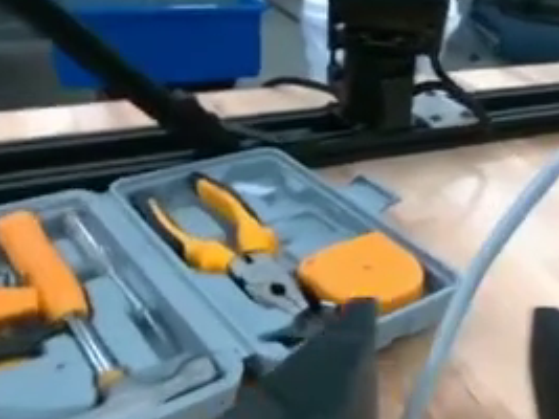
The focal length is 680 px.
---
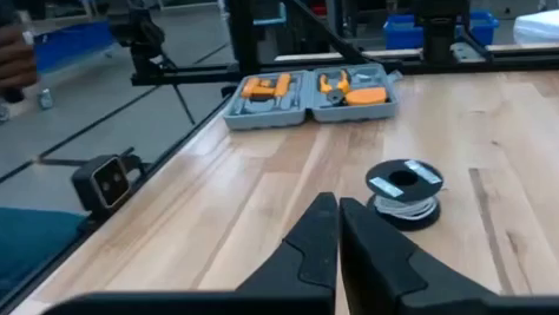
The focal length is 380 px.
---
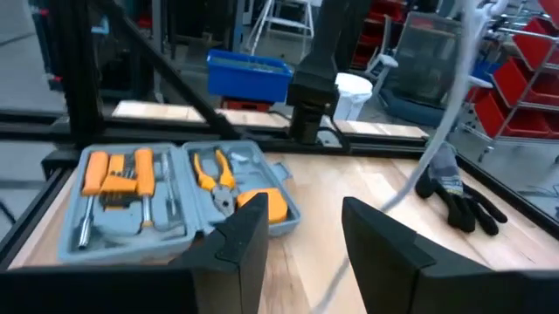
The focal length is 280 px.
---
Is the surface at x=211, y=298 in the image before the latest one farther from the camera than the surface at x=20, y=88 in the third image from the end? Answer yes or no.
no
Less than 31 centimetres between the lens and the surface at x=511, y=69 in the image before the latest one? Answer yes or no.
no
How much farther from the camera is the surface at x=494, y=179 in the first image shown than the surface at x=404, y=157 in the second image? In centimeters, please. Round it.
7 centimetres
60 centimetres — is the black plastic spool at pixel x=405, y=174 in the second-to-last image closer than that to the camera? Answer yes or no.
yes
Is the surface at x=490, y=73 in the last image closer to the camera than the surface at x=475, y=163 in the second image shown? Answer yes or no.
no
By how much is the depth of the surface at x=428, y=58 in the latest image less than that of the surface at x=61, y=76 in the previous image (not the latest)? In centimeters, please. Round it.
200 centimetres
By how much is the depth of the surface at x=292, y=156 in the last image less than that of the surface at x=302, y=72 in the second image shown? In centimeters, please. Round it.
17 centimetres
